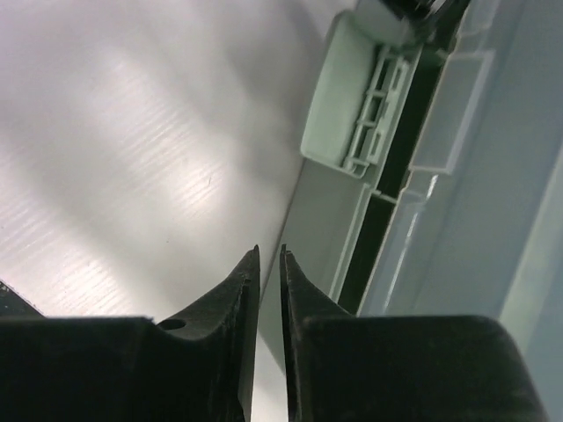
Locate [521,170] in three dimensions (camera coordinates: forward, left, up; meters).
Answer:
(0.167, -0.116, 0.021)

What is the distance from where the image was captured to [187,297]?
29.1 cm

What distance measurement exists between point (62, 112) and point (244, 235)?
0.532 ft

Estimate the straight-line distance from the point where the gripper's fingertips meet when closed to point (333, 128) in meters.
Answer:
0.108

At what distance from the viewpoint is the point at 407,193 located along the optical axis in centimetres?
20.6

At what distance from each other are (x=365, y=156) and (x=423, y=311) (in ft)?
0.335

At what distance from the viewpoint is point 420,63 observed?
0.210 metres

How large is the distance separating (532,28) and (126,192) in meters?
0.264

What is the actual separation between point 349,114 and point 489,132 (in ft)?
0.269

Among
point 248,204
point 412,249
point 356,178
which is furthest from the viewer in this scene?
point 248,204

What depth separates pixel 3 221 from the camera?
0.719 ft

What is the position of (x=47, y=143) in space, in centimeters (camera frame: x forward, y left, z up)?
(22.4, 15.4, 4.5)

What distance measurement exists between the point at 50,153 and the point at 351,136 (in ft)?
0.652

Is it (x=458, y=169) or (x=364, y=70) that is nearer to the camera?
(x=458, y=169)

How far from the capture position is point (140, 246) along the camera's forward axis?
0.866 ft

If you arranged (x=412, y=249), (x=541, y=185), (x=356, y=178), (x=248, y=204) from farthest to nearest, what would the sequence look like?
1. (x=248, y=204)
2. (x=356, y=178)
3. (x=412, y=249)
4. (x=541, y=185)

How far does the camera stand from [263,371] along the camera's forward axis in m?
0.345

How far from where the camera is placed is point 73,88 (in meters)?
0.225

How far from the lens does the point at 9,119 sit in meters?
0.212

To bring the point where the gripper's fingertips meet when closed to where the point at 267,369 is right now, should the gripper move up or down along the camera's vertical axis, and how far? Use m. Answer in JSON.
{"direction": "down", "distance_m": 0.139}

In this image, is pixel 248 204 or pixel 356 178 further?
pixel 248 204

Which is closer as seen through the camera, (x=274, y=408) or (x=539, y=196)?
(x=539, y=196)

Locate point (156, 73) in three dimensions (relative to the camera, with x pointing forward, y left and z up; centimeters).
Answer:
(24.7, 9.2, 10.0)

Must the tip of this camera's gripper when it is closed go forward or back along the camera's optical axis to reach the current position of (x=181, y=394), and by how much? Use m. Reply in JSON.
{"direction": "back", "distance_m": 0.097}

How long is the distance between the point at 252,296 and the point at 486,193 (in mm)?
134

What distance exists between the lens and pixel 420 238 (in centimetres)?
19.8

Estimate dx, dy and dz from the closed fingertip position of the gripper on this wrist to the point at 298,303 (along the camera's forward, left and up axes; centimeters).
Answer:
(-6.0, -1.0, -0.4)
